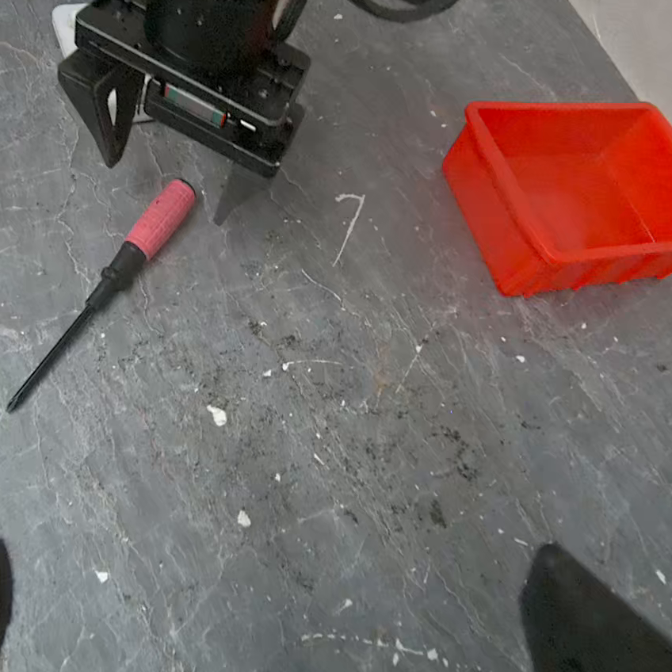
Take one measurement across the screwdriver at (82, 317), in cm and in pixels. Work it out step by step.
True size ≈ 15.9 cm
Endpoints: (7, 411), (189, 184)
Size in pixels = √((189 - 7)² + (411 - 184)²) = 291 px
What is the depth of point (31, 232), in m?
0.327
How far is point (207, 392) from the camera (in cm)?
30.5
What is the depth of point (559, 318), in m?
0.395
